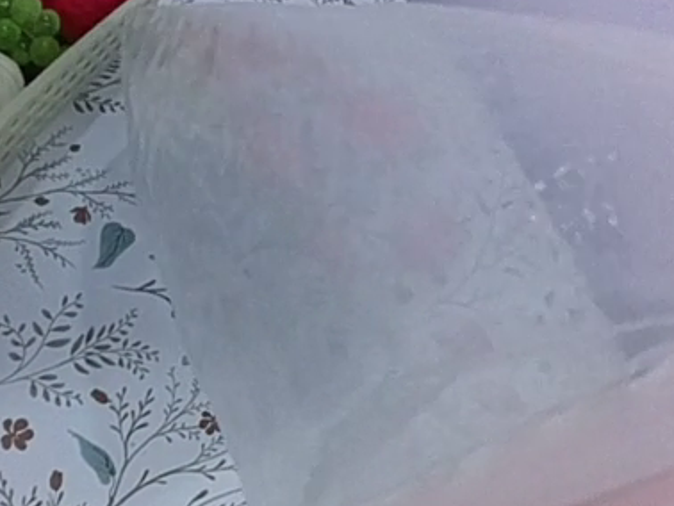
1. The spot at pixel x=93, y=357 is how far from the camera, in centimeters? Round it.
29
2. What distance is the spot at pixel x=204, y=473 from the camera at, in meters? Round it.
0.30
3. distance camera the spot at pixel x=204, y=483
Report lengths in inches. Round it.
12
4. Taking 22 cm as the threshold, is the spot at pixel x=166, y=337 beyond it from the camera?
Yes.
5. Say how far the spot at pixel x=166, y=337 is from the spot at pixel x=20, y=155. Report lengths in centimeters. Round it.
14
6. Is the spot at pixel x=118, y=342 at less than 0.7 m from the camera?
Yes.
